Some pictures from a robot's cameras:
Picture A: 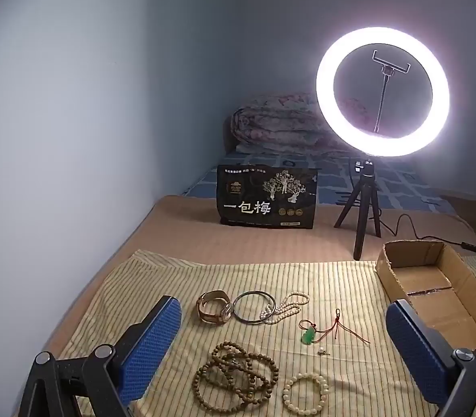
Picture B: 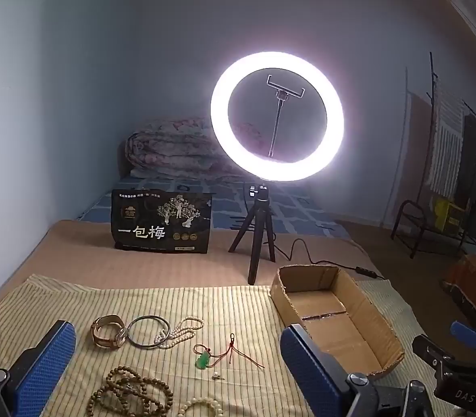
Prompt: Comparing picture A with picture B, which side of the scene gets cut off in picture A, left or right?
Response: Right.

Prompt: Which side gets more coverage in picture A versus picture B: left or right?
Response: Left.

